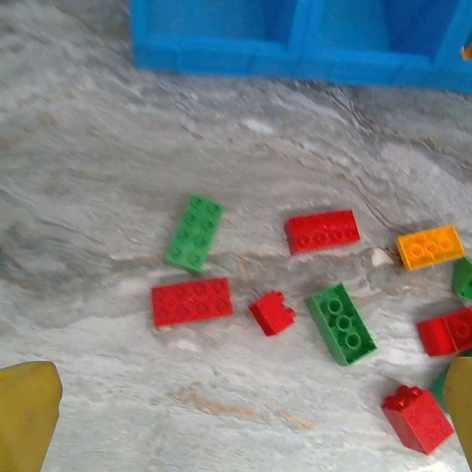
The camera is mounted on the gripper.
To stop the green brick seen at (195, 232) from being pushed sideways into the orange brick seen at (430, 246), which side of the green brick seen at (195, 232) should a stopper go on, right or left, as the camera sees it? Right
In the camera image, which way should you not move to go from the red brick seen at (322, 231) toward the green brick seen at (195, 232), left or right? Right
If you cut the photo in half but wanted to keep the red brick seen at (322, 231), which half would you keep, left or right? Right
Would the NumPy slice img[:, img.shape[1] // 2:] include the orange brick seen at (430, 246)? Yes
